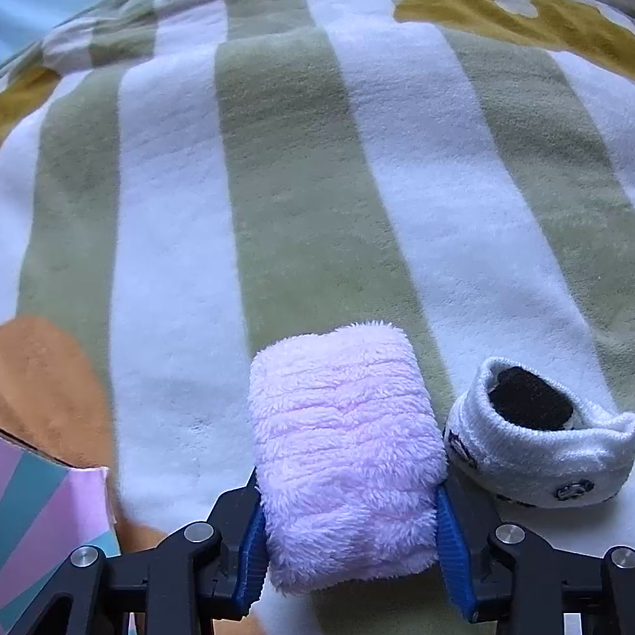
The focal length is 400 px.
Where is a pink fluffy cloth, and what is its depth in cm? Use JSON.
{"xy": [349, 449], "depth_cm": 9.3}
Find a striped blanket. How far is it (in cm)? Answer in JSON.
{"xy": [231, 160], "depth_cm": 17.9}
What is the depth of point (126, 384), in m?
0.148
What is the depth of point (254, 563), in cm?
7.6
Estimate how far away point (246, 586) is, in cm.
6.6
